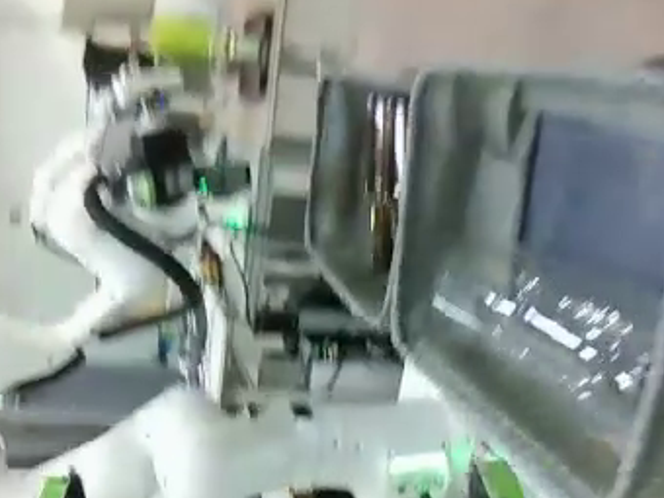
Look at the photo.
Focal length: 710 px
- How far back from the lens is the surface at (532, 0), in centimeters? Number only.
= 55.0
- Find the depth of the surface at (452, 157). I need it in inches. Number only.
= 21.4
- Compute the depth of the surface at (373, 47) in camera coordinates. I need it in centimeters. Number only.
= 90.8
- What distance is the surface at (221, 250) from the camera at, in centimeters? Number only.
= 229.9
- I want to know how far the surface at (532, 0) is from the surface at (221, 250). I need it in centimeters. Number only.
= 183.9
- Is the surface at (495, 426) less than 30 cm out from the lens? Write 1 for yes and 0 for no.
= 0
